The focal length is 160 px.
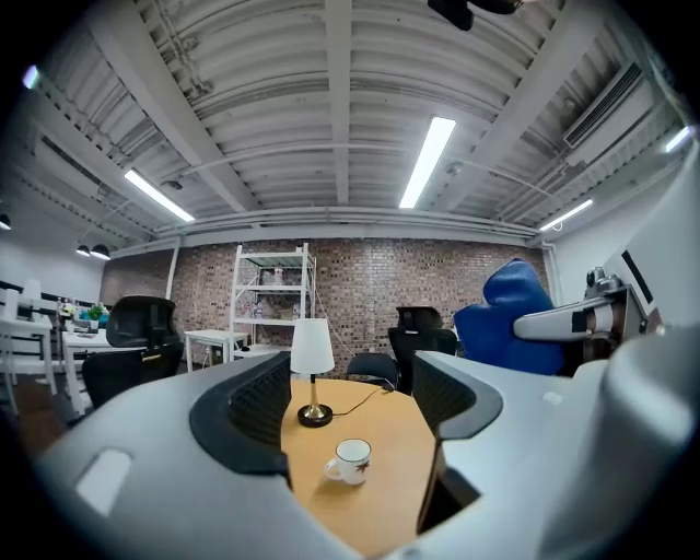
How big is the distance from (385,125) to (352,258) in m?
1.825

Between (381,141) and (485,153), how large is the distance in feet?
3.918

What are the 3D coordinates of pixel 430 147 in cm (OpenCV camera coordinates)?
(62.0, -102.2, 103.6)

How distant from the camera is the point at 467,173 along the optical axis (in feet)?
5.377

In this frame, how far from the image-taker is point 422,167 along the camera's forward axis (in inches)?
49.71

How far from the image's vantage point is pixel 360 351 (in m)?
2.279

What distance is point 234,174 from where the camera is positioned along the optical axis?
172.7 cm

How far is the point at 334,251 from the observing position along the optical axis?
102.77 inches

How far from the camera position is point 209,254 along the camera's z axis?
8.357ft

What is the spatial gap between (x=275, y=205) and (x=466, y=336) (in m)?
3.114

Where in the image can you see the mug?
(351,461)

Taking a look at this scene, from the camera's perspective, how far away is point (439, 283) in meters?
2.533

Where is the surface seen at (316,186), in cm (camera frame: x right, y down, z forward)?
(-51.8, -132.0, 222.8)

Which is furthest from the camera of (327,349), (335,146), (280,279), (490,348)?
(280,279)

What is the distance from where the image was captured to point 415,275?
8.400 ft

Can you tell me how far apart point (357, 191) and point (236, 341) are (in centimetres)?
279.4

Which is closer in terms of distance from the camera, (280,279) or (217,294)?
(280,279)
